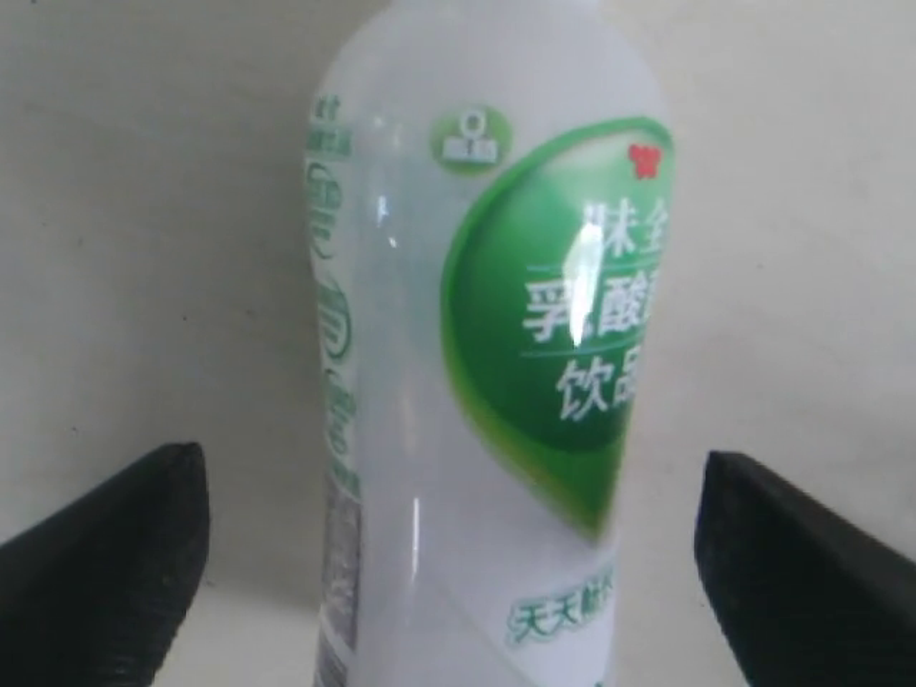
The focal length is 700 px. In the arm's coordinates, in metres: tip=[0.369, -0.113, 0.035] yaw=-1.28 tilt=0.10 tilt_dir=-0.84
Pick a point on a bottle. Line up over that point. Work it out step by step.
Bottle: at (473, 359)
Going straight down, the gripper lands at: (464, 499)
Error right in the image ~ 0.000 m
Error up in the image ~ 0.028 m
Image right, in the arm's axes = (cos(yaw), sin(yaw)) = (cos(-1.28), sin(-1.28)) = (0.287, -0.958)
Image up, in the arm's axes = (-sin(yaw), cos(yaw)) = (0.958, 0.287)
Move = error right * image right + error up * image up = 0.000 * (0.287, -0.958) + 0.028 * (0.958, 0.287) = (0.027, 0.008) m
Goal = tip + move = (0.369, -0.113) + (0.027, 0.008) = (0.396, -0.105) m
Length of the move = sqrt(0.027**2 + 0.008**2) = 0.028 m
Already lined up (within 0.02 m)? 0.028 >= 0.02, so no
